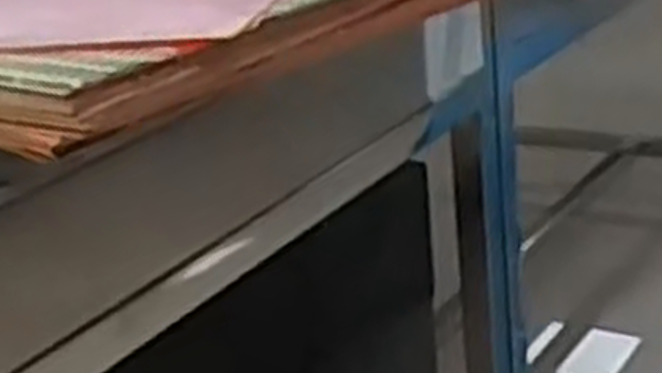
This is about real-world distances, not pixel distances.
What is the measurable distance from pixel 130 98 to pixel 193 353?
0.825 metres

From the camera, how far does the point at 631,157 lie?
1.968 meters

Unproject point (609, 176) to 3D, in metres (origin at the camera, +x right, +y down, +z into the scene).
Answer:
(0.432, -0.016, 1.945)

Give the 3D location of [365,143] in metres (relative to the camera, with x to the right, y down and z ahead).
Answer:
(0.025, -0.031, 0.880)

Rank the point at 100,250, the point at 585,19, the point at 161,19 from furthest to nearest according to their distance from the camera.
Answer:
the point at 585,19 → the point at 100,250 → the point at 161,19

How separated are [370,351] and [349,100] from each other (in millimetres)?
410

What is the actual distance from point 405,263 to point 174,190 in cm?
49.6

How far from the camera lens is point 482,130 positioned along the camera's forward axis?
1016 mm

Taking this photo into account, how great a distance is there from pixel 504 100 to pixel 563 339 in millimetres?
972

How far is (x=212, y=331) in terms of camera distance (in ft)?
4.237

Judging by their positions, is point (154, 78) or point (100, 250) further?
point (100, 250)

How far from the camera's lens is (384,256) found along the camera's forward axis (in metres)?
1.182

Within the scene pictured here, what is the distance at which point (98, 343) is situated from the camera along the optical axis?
65.5 centimetres

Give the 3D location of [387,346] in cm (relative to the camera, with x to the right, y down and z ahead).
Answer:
(5.5, 15.7, 120.9)

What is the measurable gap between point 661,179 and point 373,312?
95.6 centimetres

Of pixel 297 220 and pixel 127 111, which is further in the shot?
pixel 297 220

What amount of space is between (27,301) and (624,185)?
1.455 metres

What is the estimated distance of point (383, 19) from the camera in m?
0.659

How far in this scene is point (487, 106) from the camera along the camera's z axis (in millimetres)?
1013

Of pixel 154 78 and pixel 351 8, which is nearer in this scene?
pixel 154 78

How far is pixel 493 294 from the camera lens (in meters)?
1.070

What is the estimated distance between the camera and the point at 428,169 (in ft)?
3.864

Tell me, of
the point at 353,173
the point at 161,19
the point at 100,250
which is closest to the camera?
the point at 161,19
